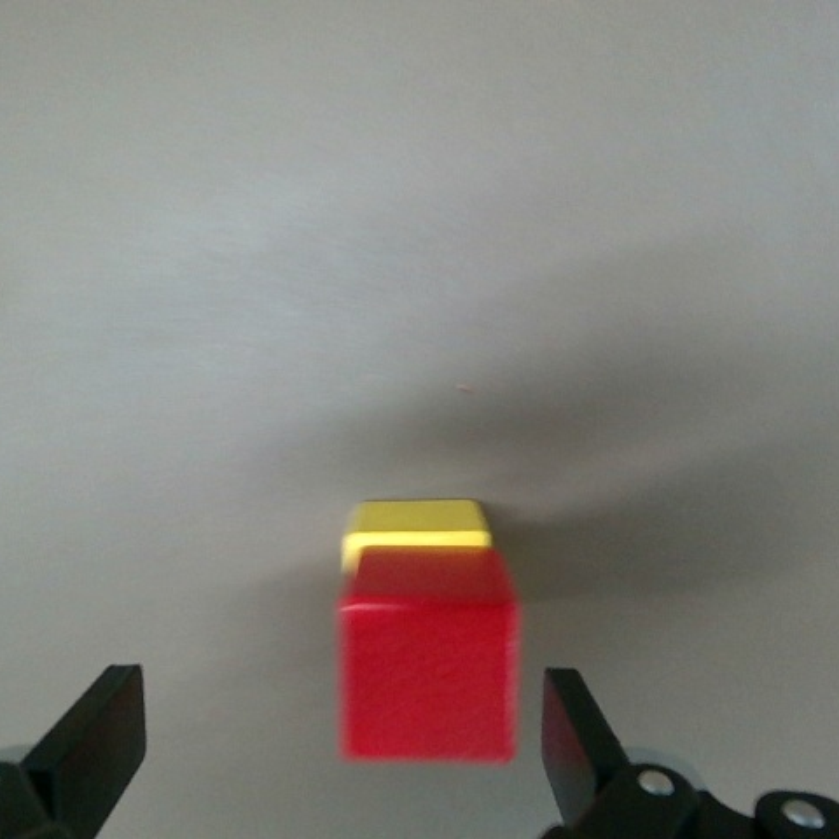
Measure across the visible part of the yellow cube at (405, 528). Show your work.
True size ≈ 5.6 cm
Opposite edges: (343, 540), (482, 514)
Apparent size = √((482 - 343)² + (540 - 514)²) = 141 px
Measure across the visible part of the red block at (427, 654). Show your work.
True size ≈ 4.7 cm
Opposite edges: (341, 654), (516, 654)
Apparent size = 516 - 341 = 175 px
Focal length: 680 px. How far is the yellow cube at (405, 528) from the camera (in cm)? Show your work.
Distance from the camera = focal length · true size / apparent size = 680 · 5.6 / 141 = 27.0 cm
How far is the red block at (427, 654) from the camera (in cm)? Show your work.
Distance from the camera = focal length · true size / apparent size = 680 · 4.7 / 175 = 18.3 cm
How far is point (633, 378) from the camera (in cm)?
27.6
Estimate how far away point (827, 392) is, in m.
0.275
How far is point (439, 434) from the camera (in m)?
0.283
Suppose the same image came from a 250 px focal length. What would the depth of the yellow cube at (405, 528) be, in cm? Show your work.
Distance from the camera = focal length · true size / apparent size = 250 · 5.6 / 141 = 9.9 cm
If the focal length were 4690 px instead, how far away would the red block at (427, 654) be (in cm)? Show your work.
Distance from the camera = focal length · true size / apparent size = 4690 · 4.7 / 175 = 126.0 cm
